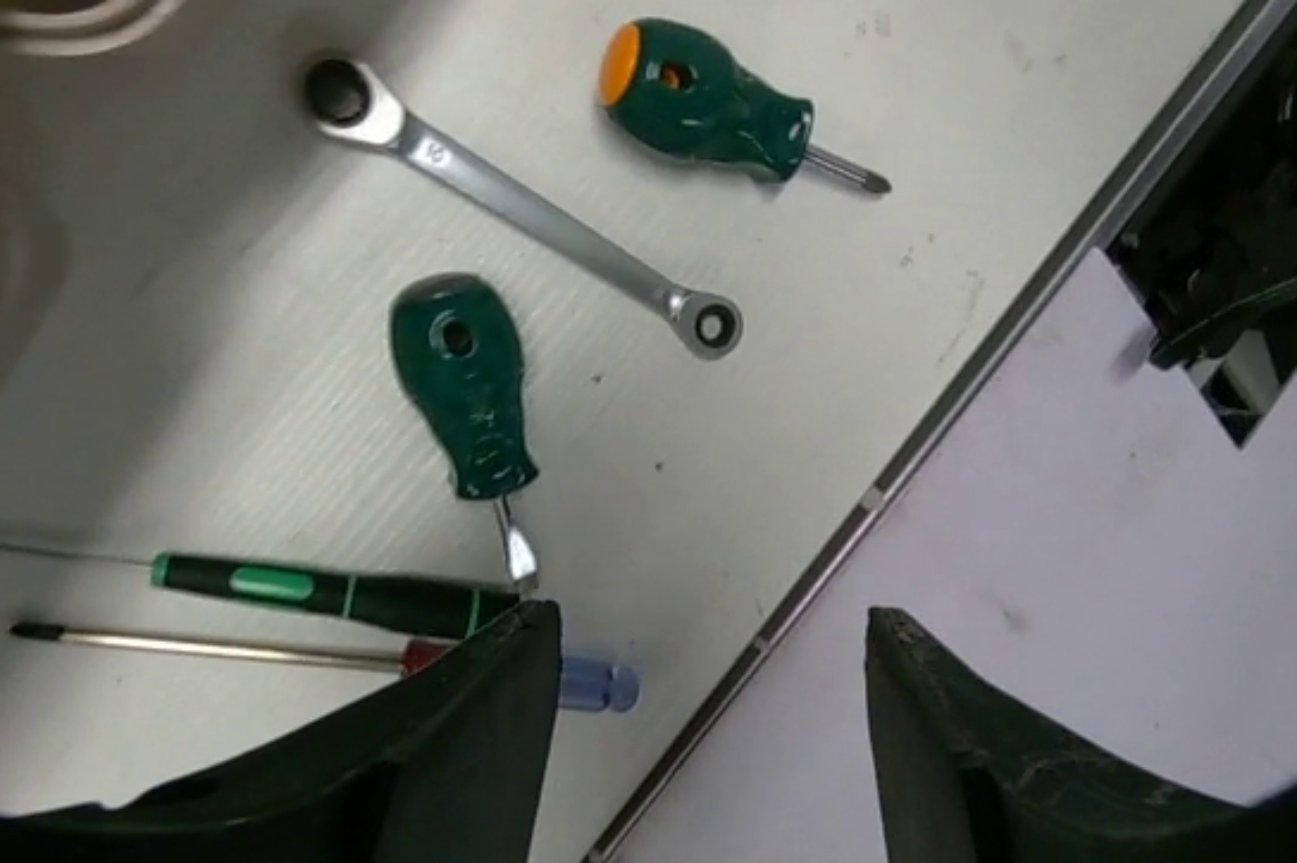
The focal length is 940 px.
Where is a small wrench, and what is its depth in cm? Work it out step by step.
Location: (349, 101)
Endpoints: (307, 74), (731, 349)
Size in the image = sqrt((731 - 307)^2 + (349 - 74)^2) = 505 px
Real size ≈ 13.6 cm
Distance from the camera = focal length * real size / size in the image = 940 * 13.6 / 505 = 25.3 cm
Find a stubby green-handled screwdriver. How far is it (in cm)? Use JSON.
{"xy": [673, 84], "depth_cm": 24.9}
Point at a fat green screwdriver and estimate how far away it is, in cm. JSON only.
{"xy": [456, 344], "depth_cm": 24.0}
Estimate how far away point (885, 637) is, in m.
0.131
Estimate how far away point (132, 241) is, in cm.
23.4
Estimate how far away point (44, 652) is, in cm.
25.0
